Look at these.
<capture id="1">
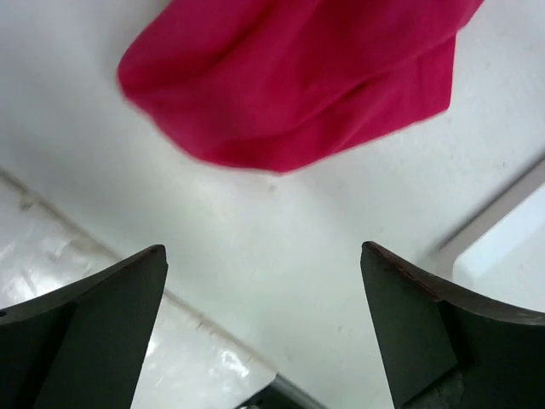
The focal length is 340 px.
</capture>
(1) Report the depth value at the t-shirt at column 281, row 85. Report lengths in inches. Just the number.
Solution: 7.0
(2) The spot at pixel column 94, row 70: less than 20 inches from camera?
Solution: Yes
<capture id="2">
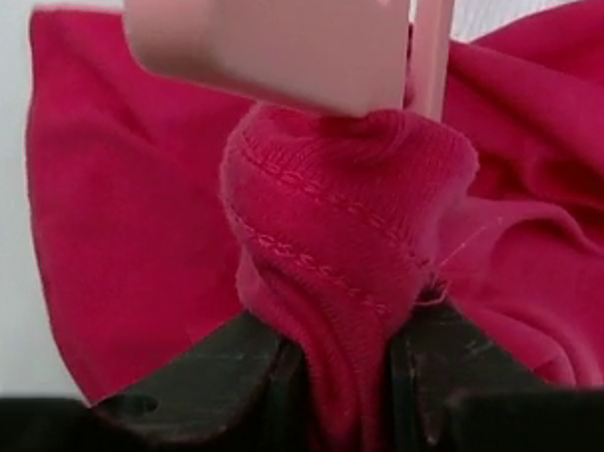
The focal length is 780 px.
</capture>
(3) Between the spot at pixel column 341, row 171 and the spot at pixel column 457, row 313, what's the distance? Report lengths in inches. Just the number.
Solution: 1.0
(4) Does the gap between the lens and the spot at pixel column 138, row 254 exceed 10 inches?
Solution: Yes
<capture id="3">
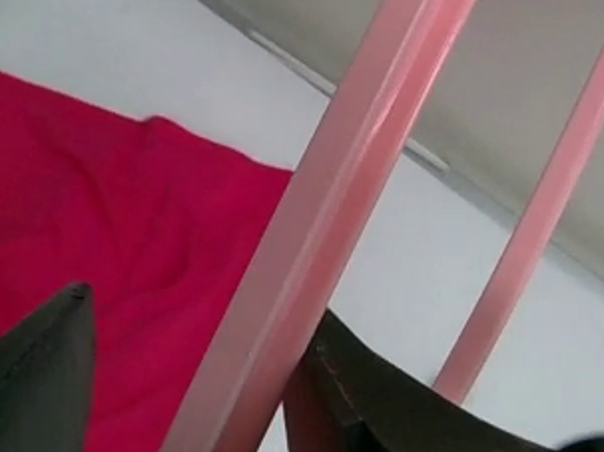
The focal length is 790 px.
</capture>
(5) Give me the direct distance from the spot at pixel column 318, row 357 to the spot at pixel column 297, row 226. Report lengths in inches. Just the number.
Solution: 0.7
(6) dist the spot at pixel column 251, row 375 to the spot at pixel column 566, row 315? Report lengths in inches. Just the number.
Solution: 26.1
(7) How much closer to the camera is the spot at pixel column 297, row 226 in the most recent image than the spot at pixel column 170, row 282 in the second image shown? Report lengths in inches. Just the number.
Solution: 11.0
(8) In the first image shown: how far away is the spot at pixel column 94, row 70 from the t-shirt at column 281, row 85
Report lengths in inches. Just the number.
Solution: 4.2
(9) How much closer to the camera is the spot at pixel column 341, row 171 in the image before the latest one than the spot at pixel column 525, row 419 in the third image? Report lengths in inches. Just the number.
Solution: 22.4
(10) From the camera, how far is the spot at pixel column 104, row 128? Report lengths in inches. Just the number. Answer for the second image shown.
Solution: 16.0
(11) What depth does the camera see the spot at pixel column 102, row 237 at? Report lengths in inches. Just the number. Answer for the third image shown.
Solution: 25.1
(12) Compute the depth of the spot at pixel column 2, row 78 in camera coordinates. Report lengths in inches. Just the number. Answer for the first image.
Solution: 7.2
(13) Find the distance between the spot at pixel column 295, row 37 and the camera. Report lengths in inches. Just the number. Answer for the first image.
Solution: 6.6
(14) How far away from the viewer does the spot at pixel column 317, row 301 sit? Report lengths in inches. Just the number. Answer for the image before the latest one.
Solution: 3.8
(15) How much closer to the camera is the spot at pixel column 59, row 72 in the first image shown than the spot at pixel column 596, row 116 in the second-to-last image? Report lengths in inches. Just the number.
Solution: 3.2
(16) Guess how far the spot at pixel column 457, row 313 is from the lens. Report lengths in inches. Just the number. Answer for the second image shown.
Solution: 4.1
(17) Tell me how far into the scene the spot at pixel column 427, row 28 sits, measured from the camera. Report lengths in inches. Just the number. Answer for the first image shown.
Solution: 6.6
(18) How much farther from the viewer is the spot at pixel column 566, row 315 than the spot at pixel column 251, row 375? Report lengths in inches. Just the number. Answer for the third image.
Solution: 24.2
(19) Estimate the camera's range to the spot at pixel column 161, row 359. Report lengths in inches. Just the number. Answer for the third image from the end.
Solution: 11.0
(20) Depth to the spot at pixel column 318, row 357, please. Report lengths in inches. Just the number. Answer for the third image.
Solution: 4.2
